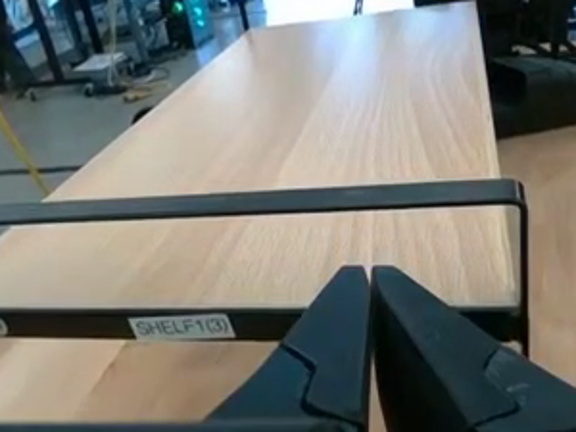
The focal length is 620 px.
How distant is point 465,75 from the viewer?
32.9 centimetres

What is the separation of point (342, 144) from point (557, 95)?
0.402 m

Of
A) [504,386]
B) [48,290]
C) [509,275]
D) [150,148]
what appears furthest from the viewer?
[150,148]

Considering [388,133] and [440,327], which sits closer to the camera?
[440,327]

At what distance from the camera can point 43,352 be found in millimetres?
444

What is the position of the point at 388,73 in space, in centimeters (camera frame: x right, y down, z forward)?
(5.9, -8.3, 35.8)

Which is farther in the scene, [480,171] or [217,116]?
[217,116]

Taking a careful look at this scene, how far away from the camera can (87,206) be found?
17.9cm

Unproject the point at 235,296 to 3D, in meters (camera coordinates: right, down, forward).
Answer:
(-0.016, 0.024, 0.191)

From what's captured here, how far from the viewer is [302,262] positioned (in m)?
0.203

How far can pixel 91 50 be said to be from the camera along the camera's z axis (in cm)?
469.0

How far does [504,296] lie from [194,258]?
102mm

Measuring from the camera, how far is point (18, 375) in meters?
0.427

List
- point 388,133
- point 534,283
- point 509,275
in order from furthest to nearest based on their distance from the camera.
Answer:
point 534,283 > point 388,133 > point 509,275

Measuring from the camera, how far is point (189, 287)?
200 mm

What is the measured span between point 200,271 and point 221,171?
0.255 ft

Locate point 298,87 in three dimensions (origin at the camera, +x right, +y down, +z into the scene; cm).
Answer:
(0.6, -7.6, 36.5)

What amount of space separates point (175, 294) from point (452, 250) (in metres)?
0.086

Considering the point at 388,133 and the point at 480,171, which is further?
the point at 388,133

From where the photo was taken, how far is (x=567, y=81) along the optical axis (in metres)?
0.589

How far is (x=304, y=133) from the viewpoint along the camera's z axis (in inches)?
11.65

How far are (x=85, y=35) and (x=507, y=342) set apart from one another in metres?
4.979

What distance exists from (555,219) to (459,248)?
317mm
